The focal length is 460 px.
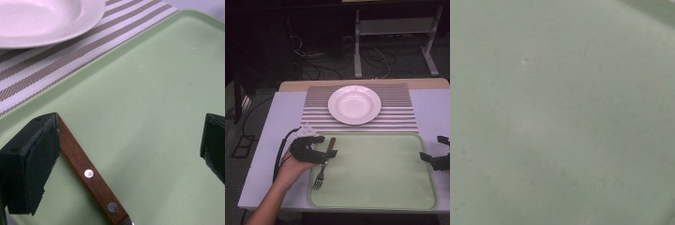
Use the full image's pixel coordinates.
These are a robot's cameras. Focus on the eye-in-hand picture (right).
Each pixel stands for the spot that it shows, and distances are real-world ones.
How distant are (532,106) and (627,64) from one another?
0.042 m

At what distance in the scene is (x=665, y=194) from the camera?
0.152 meters

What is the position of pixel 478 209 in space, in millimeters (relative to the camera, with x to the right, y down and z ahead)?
(-27, 32, 158)

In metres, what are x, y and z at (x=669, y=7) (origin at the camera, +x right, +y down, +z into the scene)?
(0.047, -0.046, 0.193)

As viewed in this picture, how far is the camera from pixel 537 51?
0.197m

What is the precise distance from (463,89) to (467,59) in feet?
0.053

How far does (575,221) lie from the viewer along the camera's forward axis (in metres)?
0.152

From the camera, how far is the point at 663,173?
0.157 meters

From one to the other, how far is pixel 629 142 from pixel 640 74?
1.25 inches

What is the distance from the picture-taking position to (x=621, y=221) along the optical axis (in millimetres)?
149

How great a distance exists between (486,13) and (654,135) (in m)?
0.102

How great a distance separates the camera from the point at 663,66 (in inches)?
7.24

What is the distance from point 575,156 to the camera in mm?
165

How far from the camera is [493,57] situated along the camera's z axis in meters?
0.199

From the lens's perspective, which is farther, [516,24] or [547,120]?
[516,24]

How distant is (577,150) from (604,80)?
1.31 inches

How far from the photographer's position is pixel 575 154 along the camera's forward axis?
166 millimetres

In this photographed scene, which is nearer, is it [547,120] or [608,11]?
[547,120]

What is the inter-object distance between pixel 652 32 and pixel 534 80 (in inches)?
2.18

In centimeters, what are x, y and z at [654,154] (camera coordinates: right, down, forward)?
(3.3, 1.5, 16.2)
